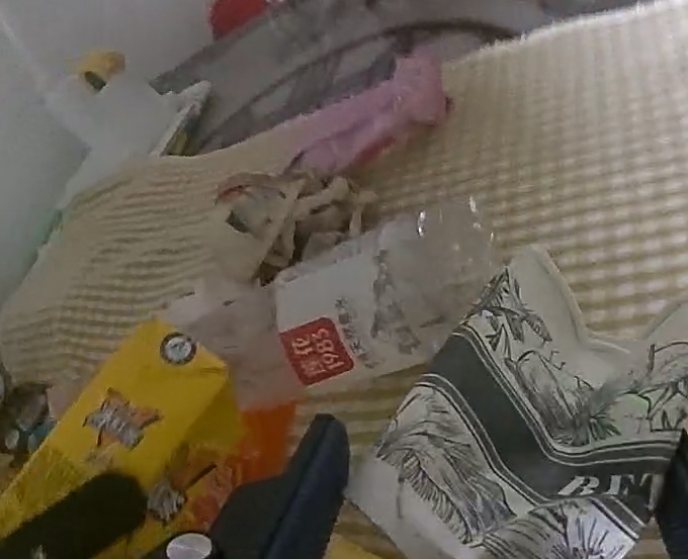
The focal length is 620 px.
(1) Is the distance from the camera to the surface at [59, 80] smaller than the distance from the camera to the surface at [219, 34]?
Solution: yes
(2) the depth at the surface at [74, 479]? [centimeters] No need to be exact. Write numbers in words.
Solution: seventeen centimetres
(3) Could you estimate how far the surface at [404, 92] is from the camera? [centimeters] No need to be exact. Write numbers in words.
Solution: thirty-four centimetres
